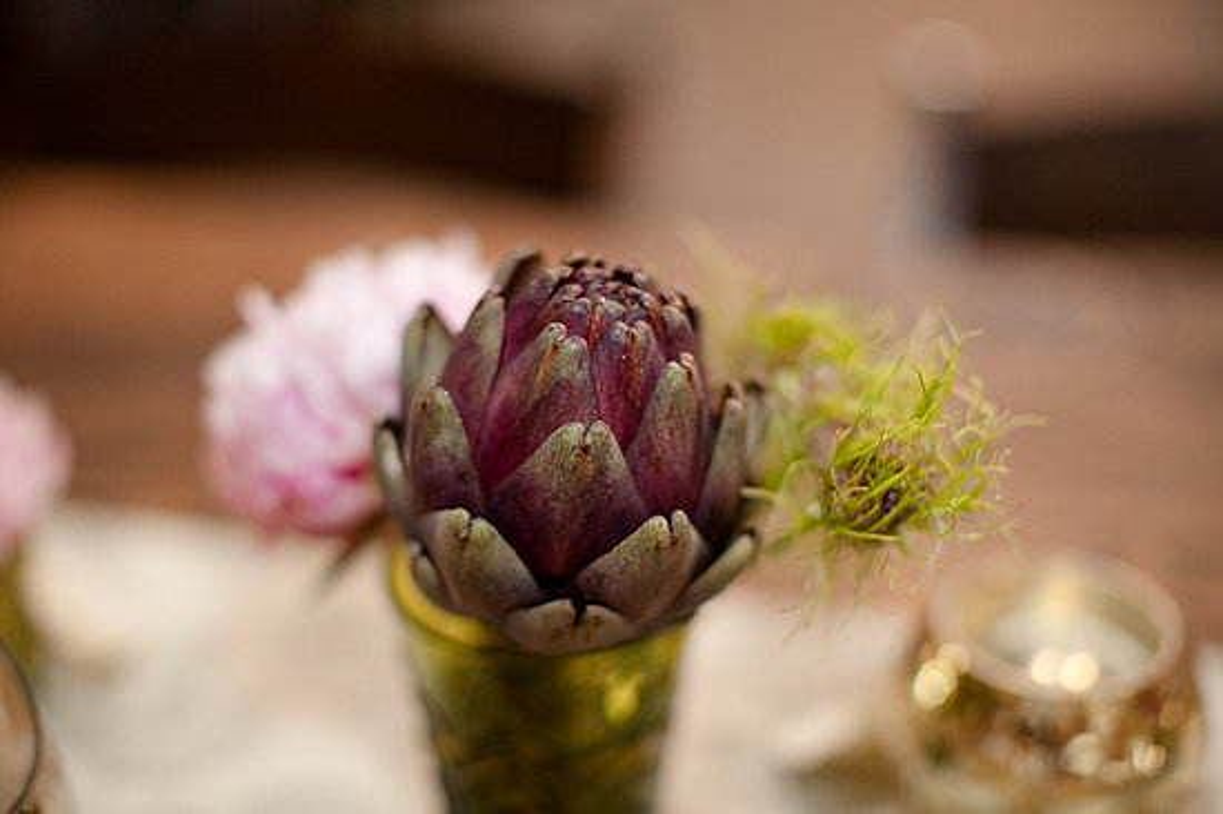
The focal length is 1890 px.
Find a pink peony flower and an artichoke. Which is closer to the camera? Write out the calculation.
Pink peony flower: at (323, 381), depth ≈ 45.3 cm
Artichoke: at (565, 457), depth ≈ 38.1 cm
Compare the depths: 38.1 < 45.3
Closer to the camera: artichoke
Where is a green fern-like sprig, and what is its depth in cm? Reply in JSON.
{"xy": [870, 441], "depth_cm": 39.9}
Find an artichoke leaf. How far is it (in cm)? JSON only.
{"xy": [568, 501], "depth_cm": 38.5}
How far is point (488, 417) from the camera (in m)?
0.396
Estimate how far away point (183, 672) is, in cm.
58.8
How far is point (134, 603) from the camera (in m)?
0.610
